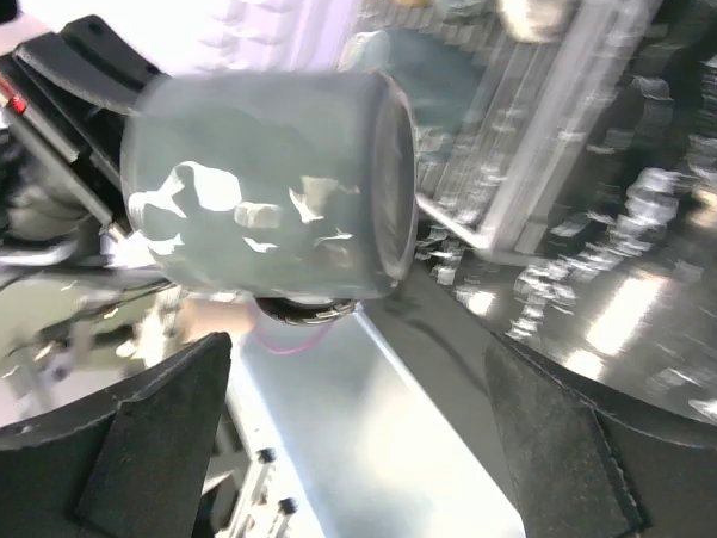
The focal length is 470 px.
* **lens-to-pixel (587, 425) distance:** 7.8cm
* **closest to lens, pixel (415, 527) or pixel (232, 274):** pixel (232, 274)
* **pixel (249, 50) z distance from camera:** 72.7cm
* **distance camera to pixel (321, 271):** 15.9cm
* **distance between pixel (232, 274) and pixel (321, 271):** 3.3cm
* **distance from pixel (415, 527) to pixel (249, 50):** 71.5cm
